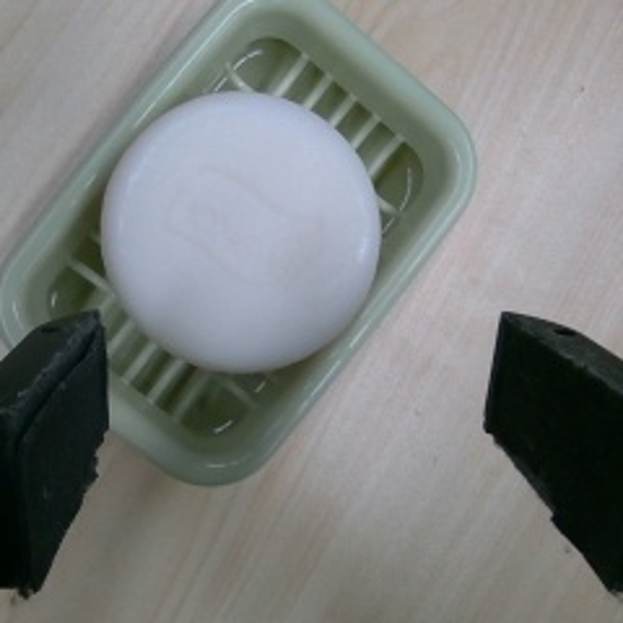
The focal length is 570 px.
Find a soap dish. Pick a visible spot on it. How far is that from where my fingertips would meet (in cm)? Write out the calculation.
Where the fingertips would meet: at (297, 349), depth ≈ 11.4 cm
Soap dish: at (208, 421), depth ≈ 16.1 cm
Forward = object depth − fingertip depth = 16.1 − 11.4 = 4.7 cm
Right of the fingertips ≈ -2.1 cm
Down from the fingertips ≈ 2.4 cm
Straight-line distance = √(forward² + right² + down²) = √(4.7² + (-2.1)² + 2.4²) = 5.7 cm
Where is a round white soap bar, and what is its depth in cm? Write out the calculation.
Location: (240, 227)
Edges: (240, 94), (240, 372)
Apparent size = 372 − 94 = 278 px
True size ≈ 6.2 cm
Depth = focal length × true size ÷ apparent size = 570 × 6.2 ÷ 278 = 12.7 cm
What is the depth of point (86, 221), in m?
0.15
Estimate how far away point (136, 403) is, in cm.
14.8
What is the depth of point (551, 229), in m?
0.19
